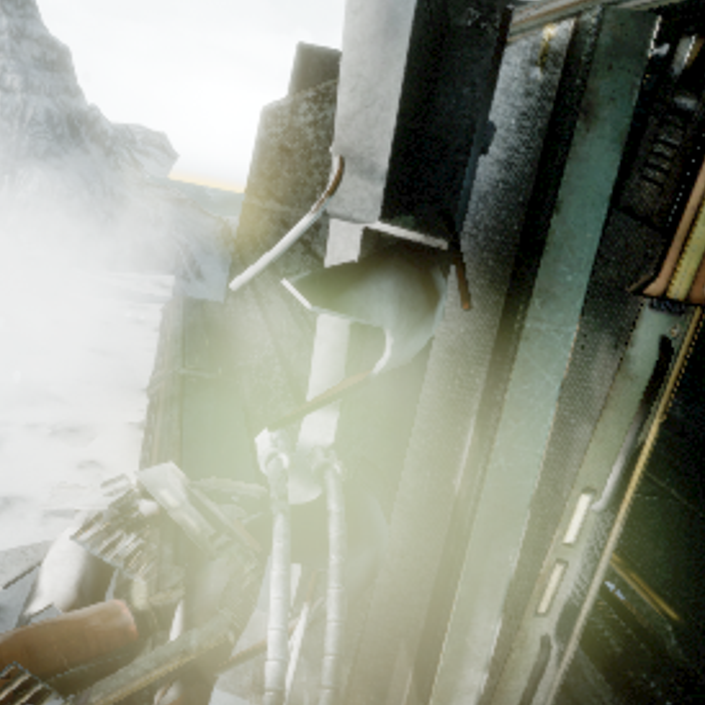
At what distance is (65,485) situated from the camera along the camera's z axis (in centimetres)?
522

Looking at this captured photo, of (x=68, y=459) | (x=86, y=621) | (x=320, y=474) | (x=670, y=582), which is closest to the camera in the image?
(x=320, y=474)

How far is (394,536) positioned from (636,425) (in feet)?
4.01

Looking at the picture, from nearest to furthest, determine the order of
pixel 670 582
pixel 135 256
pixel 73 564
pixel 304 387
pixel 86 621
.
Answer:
pixel 86 621 < pixel 73 564 < pixel 304 387 < pixel 670 582 < pixel 135 256

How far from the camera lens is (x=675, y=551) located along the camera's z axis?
7580mm

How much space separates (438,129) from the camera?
8.77 ft

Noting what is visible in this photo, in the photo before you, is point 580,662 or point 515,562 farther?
point 580,662

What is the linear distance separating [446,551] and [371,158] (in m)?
1.27

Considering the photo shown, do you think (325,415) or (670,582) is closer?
(325,415)

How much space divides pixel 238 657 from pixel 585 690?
11.7 feet

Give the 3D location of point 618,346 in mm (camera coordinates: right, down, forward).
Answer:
(664, -30, 2221)

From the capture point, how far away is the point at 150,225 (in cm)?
1389

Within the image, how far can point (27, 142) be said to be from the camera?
42.6 ft

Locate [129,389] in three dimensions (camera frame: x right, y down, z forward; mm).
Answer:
(-2069, 326, 7443)

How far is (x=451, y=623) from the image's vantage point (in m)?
2.47

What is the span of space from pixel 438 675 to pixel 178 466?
3322 millimetres

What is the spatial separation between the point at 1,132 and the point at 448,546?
1272cm

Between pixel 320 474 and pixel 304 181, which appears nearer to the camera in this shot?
pixel 320 474

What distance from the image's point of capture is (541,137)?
2363 millimetres

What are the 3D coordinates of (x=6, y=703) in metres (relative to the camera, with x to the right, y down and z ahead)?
(-1.31, 1.30, 3.10)

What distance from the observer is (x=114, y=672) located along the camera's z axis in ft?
11.8

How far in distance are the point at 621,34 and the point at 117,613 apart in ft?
10.0

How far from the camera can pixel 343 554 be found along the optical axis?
2.11 m
